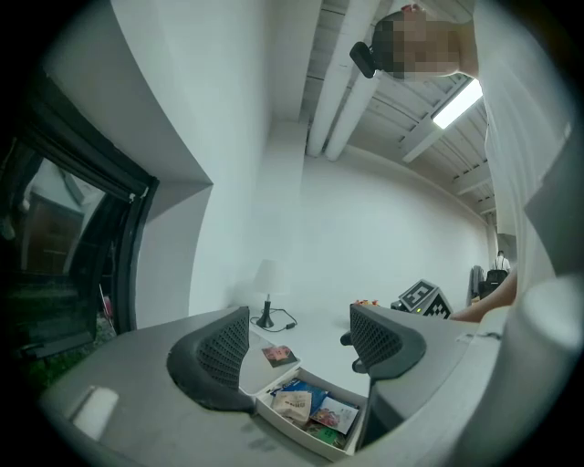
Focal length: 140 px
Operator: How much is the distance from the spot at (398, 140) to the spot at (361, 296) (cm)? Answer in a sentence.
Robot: The real-world distance between the spot at (398, 140) and the spot at (361, 296) is approximately 210.4 cm.
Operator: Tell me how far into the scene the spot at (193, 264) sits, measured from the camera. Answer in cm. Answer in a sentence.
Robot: Seen from the camera, the spot at (193, 264) lies at a depth of 39.4 cm.
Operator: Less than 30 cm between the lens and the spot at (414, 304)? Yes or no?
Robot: yes
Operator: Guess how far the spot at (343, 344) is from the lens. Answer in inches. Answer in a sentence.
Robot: The depth of the spot at (343, 344) is 8.8 in.
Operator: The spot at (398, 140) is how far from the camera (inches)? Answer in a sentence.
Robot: In this image, the depth of the spot at (398, 140) is roughly 56.1 in.
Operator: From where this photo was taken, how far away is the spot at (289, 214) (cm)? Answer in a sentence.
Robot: The spot at (289, 214) has a depth from the camera of 110.0 cm.
